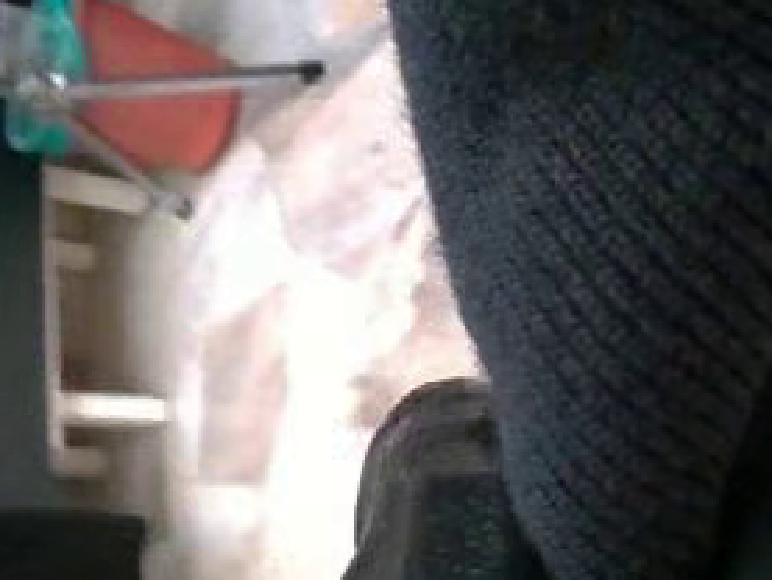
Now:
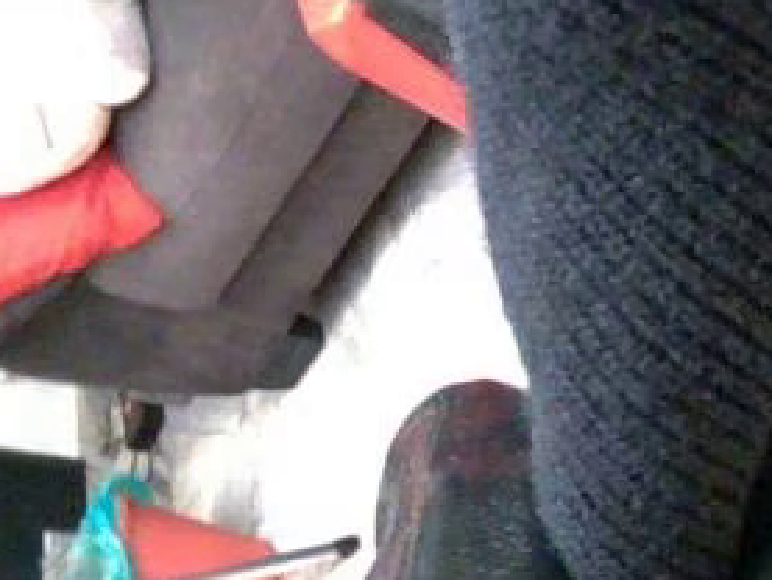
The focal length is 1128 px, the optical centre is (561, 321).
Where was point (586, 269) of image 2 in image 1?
moved
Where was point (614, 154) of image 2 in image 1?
moved
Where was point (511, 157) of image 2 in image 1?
moved
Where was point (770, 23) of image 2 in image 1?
on the gripper
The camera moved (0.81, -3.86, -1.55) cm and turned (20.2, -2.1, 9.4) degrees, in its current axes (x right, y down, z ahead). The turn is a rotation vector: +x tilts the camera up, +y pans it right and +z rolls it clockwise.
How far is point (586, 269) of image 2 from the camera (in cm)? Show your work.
Match in image 1: it moved, so can't triangulate
Depth by eye ≈ 5.8 cm
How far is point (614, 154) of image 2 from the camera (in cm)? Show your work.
Match in image 1: it moved, so can't triangulate
Depth by eye ≈ 5.6 cm
